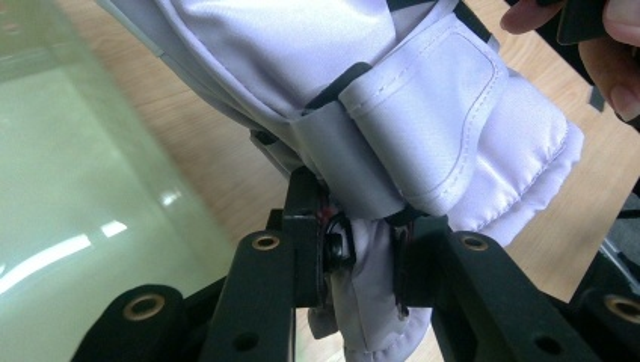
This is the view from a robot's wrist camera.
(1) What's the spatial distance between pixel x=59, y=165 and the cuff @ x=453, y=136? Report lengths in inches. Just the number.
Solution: 9.7
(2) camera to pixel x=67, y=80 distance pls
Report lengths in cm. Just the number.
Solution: 23.9
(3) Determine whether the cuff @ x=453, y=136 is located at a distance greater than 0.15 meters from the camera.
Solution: no
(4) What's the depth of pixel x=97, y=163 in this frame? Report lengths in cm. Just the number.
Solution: 22.2
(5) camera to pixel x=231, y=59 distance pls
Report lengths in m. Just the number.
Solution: 0.078
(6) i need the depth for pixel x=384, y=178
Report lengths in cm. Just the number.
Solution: 7.8
